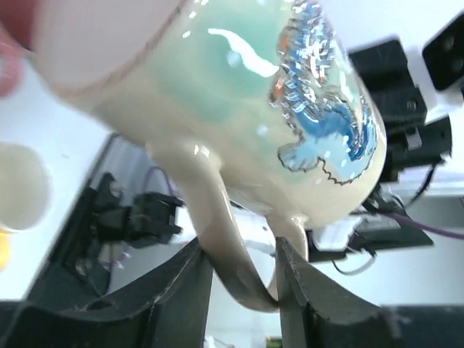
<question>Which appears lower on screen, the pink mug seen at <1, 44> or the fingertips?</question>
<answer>The fingertips are lower in the picture.</answer>
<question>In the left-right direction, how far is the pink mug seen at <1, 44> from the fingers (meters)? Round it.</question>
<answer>The left/right displacement of the pink mug seen at <1, 44> relative to the tool tip is 0.21 meters to the left.</answer>
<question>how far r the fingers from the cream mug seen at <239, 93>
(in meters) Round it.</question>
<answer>The Euclidean distance from the gripper fingertips to the cream mug seen at <239, 93> is 0.07 meters.</answer>
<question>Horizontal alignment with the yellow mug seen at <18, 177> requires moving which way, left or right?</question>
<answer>To bring the tool in line with the yellow mug seen at <18, 177>, nudge it left.</answer>
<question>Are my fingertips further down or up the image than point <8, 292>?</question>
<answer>The fingertips are further up in the image.</answer>
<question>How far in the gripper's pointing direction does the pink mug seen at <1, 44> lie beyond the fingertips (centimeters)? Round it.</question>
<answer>Looking down the gripper's axis, the fingertips are behind the pink mug seen at <1, 44> by 19 centimeters.</answer>
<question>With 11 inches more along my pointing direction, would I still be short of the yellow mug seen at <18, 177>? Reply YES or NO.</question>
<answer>NO</answer>
